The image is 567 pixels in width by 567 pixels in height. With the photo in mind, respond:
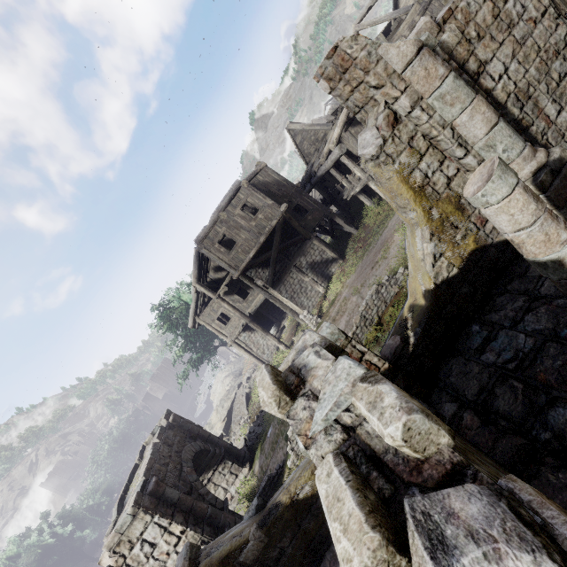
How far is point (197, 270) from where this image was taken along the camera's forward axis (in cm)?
1859

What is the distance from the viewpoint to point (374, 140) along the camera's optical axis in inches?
222

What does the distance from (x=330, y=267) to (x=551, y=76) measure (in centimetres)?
1419

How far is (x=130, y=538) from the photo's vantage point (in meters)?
9.59

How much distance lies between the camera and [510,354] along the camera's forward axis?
5.23 meters

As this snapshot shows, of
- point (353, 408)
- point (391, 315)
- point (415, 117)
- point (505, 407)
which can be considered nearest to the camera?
point (353, 408)

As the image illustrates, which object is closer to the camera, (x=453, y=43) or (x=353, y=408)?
(x=353, y=408)

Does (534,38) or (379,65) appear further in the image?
(534,38)

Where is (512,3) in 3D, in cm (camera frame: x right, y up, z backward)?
(483, 592, -598)

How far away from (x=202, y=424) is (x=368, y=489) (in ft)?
195

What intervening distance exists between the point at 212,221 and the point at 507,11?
543 inches

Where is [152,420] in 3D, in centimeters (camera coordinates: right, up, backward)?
(-3434, -3597, -7450)

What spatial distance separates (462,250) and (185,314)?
29.8 meters

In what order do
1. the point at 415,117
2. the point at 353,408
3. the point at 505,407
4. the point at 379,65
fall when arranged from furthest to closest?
the point at 415,117, the point at 379,65, the point at 505,407, the point at 353,408

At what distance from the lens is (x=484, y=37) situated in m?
5.91

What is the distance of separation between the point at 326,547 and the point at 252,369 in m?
26.0

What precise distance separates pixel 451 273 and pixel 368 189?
1814 centimetres

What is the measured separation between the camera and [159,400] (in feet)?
260

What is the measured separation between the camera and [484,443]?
470cm

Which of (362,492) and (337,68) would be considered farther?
(337,68)

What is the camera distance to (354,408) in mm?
1915

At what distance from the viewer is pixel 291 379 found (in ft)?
8.20

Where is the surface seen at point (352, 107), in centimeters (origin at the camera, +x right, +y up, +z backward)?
(152, 389, -627)
